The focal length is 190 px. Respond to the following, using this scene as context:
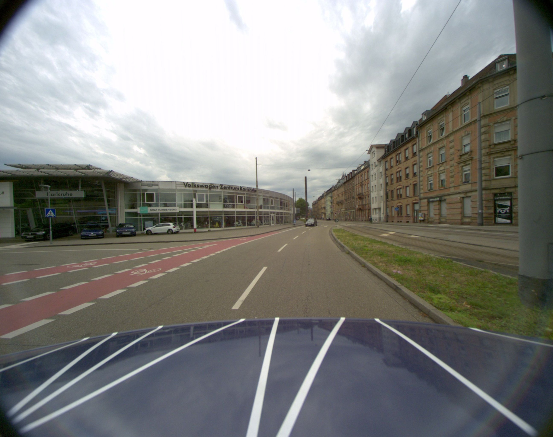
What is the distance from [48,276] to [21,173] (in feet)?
78.7

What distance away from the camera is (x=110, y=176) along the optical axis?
74.3 feet

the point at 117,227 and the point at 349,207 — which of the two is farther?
the point at 349,207

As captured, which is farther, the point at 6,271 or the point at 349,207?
the point at 349,207

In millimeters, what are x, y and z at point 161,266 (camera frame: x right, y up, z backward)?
(-4608, -1835, -7735)

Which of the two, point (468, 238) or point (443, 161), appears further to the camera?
point (443, 161)

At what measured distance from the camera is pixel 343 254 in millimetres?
8580

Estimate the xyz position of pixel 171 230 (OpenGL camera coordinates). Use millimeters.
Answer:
(-13449, -1304, -24547)

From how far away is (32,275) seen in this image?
716cm

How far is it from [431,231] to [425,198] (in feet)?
46.2

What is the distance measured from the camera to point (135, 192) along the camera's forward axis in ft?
92.7

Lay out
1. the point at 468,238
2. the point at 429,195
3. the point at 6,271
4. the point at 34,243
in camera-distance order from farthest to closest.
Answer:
the point at 429,195, the point at 34,243, the point at 468,238, the point at 6,271

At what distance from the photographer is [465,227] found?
811 inches

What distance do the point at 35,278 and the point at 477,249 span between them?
57.4 feet

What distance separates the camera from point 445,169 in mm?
25818

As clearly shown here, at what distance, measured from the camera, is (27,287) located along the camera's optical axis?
5.78 m

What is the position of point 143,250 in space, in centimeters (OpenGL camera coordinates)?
(-876, -193, -1267)

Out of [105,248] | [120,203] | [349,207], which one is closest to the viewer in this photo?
[105,248]

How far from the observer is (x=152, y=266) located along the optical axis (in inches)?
312

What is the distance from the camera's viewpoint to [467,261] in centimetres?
672

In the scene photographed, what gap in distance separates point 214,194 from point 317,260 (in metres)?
25.6

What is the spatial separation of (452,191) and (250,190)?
2879cm

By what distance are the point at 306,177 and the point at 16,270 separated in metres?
50.2
